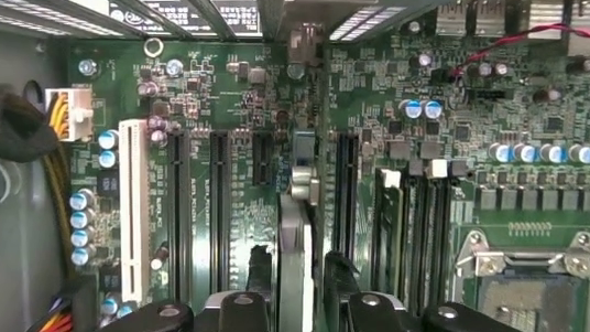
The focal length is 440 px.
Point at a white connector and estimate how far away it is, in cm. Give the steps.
Location: (131, 129)
Edge pixels: (132, 119), (136, 300)
Apparent size = sqrt((136 - 132)^2 + (300 - 119)^2) = 181 px
Real size ≈ 8.6 cm
Distance = focal length * real size / apparent size = 440 * 8.6 / 181 = 20.9 cm
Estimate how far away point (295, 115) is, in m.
0.212
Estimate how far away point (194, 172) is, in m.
0.213
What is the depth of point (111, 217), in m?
0.214
